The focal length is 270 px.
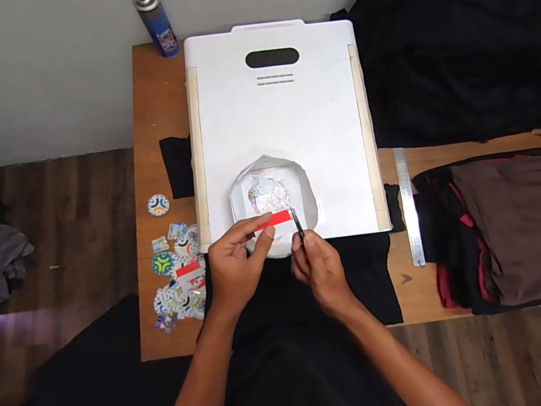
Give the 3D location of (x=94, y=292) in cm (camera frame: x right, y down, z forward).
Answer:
(-97.0, 49.2, 149.3)

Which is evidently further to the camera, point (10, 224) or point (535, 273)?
point (10, 224)

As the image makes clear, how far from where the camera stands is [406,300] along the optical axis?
0.69 m

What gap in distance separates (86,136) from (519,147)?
209.8 centimetres

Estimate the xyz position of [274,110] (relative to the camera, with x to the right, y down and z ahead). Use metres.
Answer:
(0.010, -0.208, 0.608)

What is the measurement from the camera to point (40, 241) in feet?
5.02

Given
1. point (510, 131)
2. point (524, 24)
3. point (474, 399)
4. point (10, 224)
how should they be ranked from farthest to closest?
point (10, 224), point (474, 399), point (510, 131), point (524, 24)

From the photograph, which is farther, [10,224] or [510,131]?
[10,224]

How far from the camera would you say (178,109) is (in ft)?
2.65

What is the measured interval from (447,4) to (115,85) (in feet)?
5.77

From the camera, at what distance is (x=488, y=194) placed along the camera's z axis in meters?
0.61

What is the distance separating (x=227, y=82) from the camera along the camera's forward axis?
2.027ft

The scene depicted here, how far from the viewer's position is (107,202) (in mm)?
1562

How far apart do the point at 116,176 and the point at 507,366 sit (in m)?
2.35

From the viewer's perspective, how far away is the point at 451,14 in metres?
0.51

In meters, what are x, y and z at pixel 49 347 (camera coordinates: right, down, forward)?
(-1.169, 0.761, 1.429)

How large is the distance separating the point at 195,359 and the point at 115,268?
1.45 meters

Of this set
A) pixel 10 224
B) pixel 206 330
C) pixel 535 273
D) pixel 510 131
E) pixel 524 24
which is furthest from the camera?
pixel 10 224

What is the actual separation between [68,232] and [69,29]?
1.08 meters

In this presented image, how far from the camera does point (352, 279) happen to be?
68.2 cm

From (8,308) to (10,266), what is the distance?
223 millimetres

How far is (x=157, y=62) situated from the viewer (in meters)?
0.83

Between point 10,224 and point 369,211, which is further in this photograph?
point 10,224
